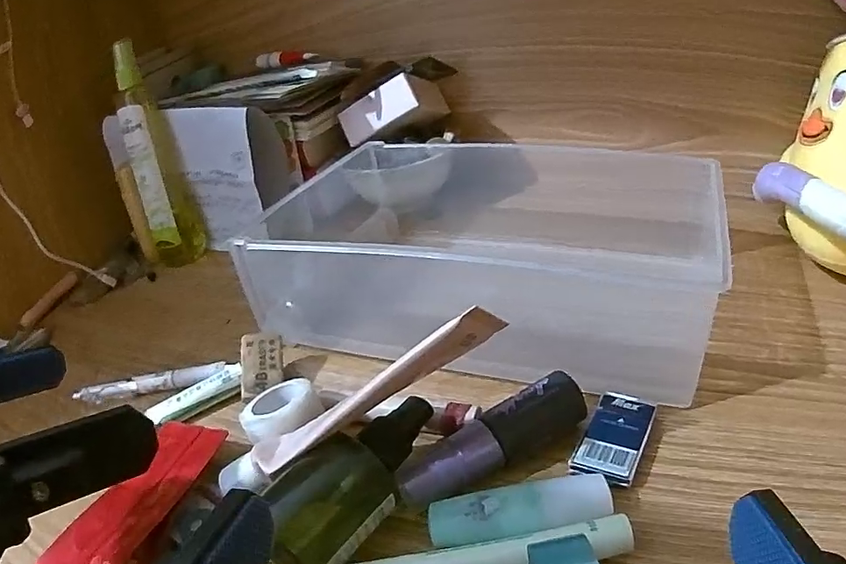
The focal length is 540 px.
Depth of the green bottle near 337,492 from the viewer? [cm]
18.8 centimeters

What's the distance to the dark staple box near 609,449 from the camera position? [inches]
9.0 inches

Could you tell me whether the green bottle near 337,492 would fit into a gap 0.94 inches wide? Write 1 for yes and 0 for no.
0

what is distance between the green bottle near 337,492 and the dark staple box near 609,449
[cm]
11.6 centimeters

